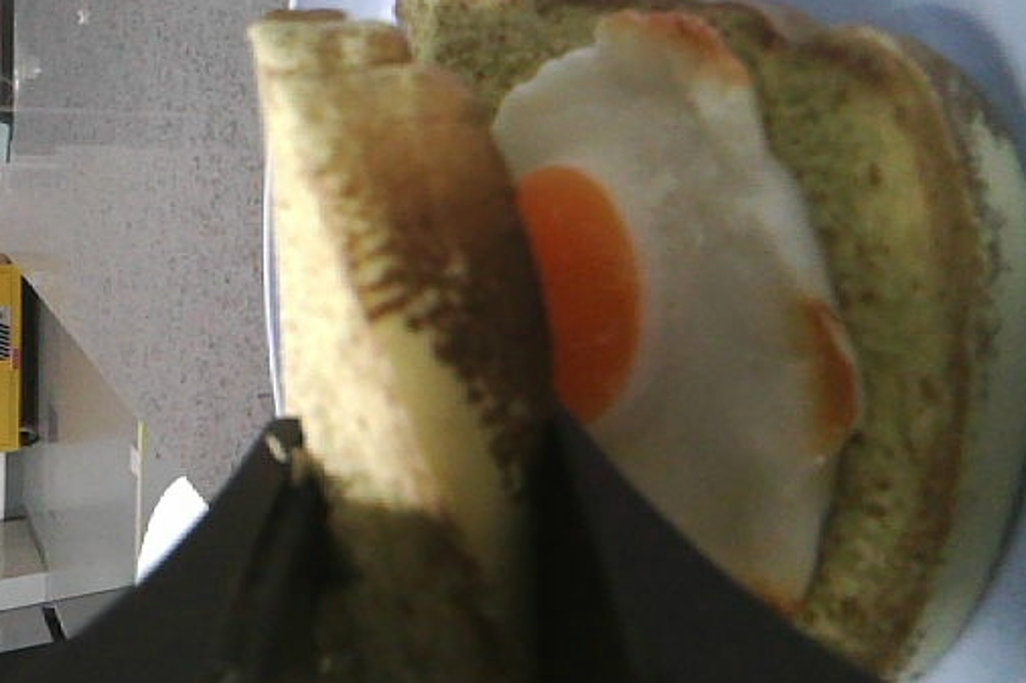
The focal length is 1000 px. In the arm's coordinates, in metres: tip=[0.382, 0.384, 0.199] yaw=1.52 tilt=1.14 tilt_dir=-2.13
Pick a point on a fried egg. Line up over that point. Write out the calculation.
Fried egg: at (672, 300)
Going straight down, the gripper lands at: (652, 463)
Offset right in the image ≈ 0.005 m
Offset up in the image ≈ 0.021 m
Image right, in the arm's axes = (cos(yaw), sin(yaw)) = (cos(1.52), sin(1.52)) = (0.051, 0.999)
Image up, in the arm's axes = (-sin(yaw), cos(yaw)) = (-0.999, 0.051)
Move = offset right × image right + offset up × image up = 0.005 × (0.051, 0.999) + 0.021 × (-0.999, 0.051) = (-0.021, 0.006) m
New position = tip + move = (0.382, 0.384) + (-0.021, 0.006) = (0.361, 0.390) m
Distance to move = √((-0.021)² + 0.006²) = 0.022 m
Already lined up (within 0.02 m)? 0.022 ≥ 0.02, so no
